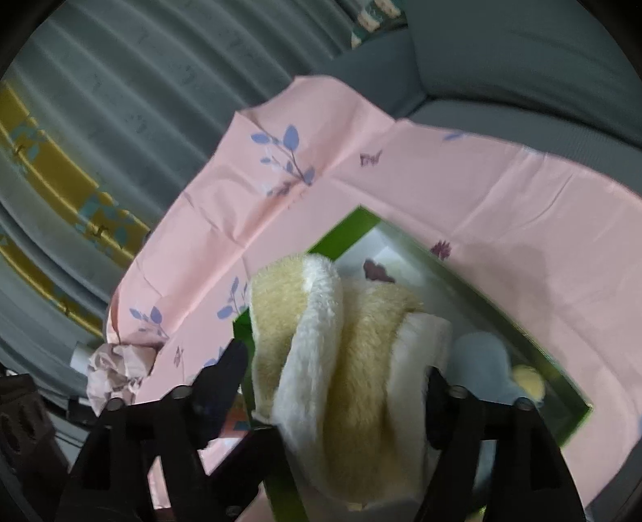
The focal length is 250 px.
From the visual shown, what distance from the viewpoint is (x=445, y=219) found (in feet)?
0.896

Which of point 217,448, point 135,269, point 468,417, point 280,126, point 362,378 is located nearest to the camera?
point 468,417

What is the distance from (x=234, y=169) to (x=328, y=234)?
0.390m

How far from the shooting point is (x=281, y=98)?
0.528m

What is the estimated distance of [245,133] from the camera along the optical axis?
0.501 metres

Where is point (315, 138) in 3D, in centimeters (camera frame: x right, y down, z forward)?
(-1.1, -26.8, 50.4)

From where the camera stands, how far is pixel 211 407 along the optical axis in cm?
6.9

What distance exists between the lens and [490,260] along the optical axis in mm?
207

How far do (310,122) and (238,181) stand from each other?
20.9 centimetres

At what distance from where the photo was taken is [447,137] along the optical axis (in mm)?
371

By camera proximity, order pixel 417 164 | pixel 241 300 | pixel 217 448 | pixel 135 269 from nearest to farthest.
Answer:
pixel 217 448 < pixel 417 164 < pixel 241 300 < pixel 135 269

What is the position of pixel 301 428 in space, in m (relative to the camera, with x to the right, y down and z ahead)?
(-0.007, 0.057, 0.071)

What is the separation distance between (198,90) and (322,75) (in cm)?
54.6

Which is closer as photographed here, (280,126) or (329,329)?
(329,329)

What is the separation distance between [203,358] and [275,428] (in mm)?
408

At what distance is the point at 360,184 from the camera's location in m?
0.420

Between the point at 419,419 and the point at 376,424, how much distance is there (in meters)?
0.017

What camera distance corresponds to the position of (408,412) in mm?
78

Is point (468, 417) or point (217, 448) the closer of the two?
point (468, 417)

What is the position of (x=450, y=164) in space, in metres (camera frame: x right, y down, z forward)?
(0.196, -0.150, 0.328)

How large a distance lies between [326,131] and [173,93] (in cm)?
70.3

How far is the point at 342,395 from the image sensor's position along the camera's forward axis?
0.296 ft

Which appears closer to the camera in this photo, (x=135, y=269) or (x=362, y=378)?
(x=362, y=378)
